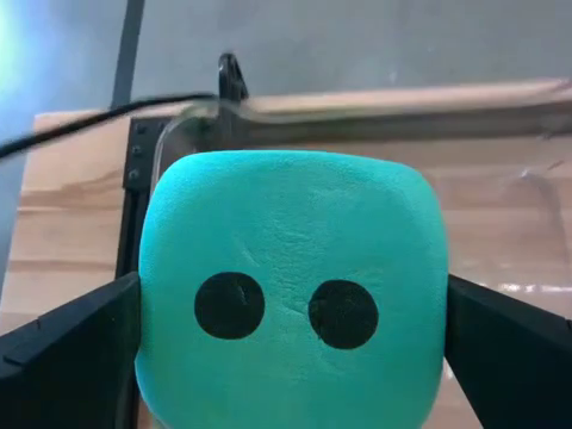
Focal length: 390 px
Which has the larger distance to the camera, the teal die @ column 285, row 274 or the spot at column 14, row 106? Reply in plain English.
It's the spot at column 14, row 106.
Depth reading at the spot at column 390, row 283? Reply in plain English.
It's roughly 92 mm from the lens.
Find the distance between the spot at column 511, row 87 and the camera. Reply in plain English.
288 mm from the camera.
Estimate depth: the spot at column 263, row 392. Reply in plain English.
Somewhere near 91 mm.
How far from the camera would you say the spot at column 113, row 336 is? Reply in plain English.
About 81 mm.
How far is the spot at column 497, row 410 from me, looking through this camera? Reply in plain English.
I'd say 84 mm.
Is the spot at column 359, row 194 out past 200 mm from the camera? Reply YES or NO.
NO.
